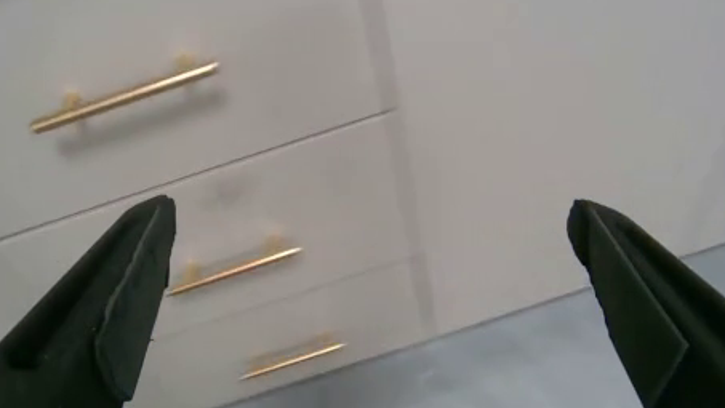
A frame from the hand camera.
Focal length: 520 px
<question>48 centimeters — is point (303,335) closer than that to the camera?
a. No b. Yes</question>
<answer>a.</answer>
